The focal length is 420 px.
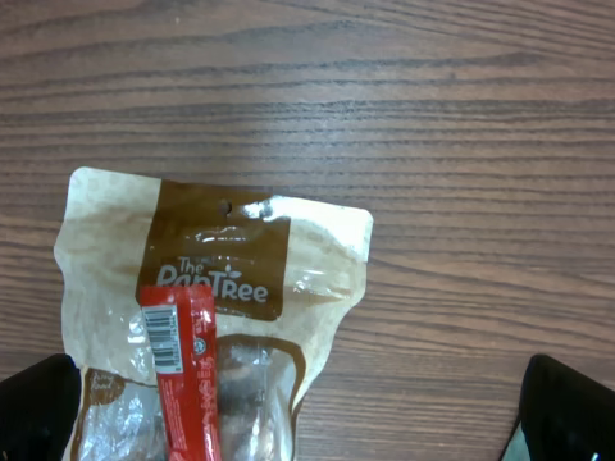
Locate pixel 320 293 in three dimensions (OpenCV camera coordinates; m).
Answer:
(0.007, 0.032, 0.214)

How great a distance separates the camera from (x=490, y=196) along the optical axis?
24.1cm

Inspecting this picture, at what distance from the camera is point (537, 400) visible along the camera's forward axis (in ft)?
0.273

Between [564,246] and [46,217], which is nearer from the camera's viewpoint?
[46,217]

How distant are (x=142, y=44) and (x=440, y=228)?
7.29 inches

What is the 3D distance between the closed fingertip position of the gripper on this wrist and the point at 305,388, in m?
0.155

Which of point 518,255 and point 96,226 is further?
point 518,255

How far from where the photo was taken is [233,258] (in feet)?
0.685

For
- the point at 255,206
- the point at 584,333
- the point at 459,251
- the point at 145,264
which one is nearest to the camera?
the point at 145,264

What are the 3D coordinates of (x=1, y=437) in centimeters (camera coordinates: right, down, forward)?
(-5.2, 3.5, 6.9)

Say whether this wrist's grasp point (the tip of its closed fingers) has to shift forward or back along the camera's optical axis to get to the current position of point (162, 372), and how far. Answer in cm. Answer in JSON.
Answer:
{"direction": "forward", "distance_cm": 9.9}

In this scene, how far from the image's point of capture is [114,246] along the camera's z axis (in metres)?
0.198

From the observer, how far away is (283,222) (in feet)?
0.723

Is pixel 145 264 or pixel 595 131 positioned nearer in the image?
pixel 145 264

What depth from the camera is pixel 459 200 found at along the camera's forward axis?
238 millimetres

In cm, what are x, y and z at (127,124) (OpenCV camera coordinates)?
(-9.1, -5.3, 20.7)

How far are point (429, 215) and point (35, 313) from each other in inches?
8.68

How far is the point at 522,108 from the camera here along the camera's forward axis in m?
0.236

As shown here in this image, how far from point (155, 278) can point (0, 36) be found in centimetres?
13.8

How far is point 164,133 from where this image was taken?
0.210m

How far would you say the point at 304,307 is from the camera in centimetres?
20.8

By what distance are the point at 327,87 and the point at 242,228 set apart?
86mm

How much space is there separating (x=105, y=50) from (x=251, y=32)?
0.072m

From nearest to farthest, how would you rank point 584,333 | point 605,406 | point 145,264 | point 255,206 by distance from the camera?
point 605,406
point 145,264
point 255,206
point 584,333

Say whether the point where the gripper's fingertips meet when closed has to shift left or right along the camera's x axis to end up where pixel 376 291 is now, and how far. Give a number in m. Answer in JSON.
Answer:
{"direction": "right", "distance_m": 0.043}

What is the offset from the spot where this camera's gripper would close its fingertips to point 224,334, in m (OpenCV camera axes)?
(-0.036, 0.016, 0.104)

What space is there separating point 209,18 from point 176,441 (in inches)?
8.29
